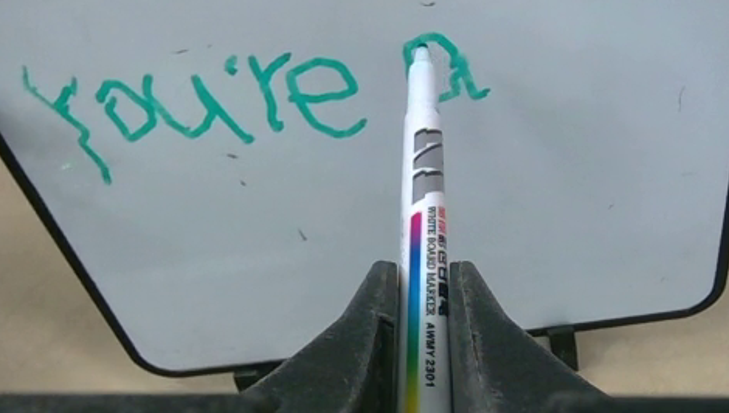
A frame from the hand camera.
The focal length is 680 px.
Query: Depth estimate for point column 78, row 334, please.
Result: Estimated at 40.5 cm.
Query: What is the distance between the camera and point column 492, row 354?
Result: It's about 9.1 cm away.
Query: How distant is point column 171, row 241 from point column 574, row 267?
Result: Approximately 18.2 cm.
Query: Checking: how far is point column 574, row 267 from my camera right now?
Result: Its depth is about 29.9 cm.
Query: In this photo, does point column 528, row 258 lie less than 20 cm from the point the shot was taken from? (Y/N)
Result: N
Query: Compute the depth of point column 520, row 241 in camera coordinates.
Result: Looks like 29.3 cm.
